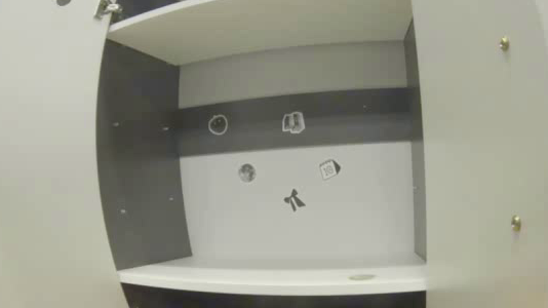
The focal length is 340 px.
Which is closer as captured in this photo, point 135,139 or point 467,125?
point 467,125

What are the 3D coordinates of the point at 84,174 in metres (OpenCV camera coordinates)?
(-0.128, 0.010, 0.193)

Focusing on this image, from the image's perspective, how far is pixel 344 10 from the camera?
20.7 centimetres

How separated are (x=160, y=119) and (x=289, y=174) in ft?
0.428

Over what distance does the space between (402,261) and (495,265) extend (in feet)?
0.556

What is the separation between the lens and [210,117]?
0.306 meters

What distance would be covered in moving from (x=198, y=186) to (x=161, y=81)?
4.58 inches

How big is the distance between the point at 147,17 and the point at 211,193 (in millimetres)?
185

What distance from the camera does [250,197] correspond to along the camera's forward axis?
29.7 centimetres

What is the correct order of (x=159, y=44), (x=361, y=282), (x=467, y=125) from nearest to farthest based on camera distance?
1. (x=467, y=125)
2. (x=361, y=282)
3. (x=159, y=44)

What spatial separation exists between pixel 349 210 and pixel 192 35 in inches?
8.29

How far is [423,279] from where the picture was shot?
0.157 m

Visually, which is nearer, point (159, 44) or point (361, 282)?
point (361, 282)

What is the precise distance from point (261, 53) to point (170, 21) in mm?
105

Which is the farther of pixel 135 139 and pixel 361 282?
pixel 135 139

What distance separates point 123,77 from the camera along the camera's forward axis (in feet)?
0.774

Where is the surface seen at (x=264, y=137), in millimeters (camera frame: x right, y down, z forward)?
(-9, -17, 293)

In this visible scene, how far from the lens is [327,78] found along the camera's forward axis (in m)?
0.274

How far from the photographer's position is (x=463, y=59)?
0.086m

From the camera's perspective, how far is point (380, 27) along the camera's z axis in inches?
9.06

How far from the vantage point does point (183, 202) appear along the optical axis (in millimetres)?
308

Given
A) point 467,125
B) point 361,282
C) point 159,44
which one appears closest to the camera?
point 467,125

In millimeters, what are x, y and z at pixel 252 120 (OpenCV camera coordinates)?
(-20, -34, 296)
